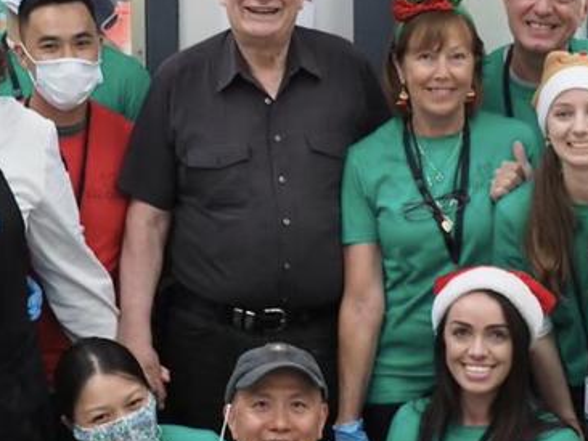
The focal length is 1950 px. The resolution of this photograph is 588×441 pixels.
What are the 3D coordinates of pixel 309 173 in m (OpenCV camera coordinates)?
(0.04, -0.12, 4.87)

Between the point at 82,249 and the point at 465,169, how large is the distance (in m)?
0.96

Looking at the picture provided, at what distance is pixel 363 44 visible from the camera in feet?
19.1

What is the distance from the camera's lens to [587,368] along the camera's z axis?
480 centimetres

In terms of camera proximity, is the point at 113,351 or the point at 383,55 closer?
the point at 113,351

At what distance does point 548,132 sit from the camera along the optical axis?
4.68 m

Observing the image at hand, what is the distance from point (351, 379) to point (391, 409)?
0.45 feet

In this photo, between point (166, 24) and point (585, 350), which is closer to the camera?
point (585, 350)

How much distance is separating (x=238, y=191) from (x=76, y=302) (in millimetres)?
490

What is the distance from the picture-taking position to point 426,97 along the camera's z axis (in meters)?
4.79

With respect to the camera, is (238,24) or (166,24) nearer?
(238,24)

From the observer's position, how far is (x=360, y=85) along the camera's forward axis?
501 cm

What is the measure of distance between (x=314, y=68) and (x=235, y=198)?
0.40 metres

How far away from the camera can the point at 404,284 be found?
4.84 metres

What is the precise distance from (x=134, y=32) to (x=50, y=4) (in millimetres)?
1023

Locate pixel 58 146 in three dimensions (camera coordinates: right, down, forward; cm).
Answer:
(-58, -18, 478)

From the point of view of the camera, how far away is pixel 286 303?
4.86 m

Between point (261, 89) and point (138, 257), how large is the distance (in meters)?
0.53

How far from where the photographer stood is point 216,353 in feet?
16.2

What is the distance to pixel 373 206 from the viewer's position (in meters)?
4.83

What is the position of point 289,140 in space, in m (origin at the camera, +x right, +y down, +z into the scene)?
(-0.01, -0.20, 4.88)
